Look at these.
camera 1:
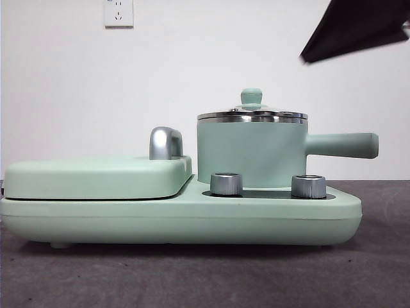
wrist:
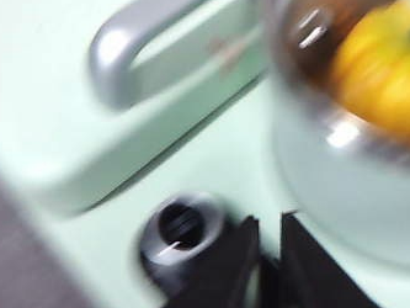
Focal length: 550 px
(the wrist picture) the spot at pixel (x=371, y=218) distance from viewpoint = 23.1 centimeters.
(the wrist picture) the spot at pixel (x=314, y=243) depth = 10.6 centimeters.
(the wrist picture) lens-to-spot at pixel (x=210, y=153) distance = 30.2 centimeters.
